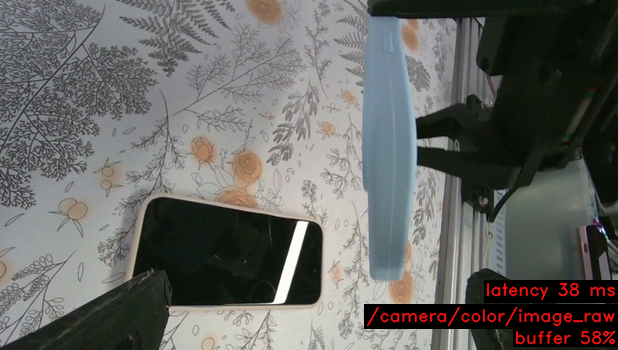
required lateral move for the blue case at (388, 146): right
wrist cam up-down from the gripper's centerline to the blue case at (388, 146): up by 3.9cm
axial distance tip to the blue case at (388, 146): 1.7cm
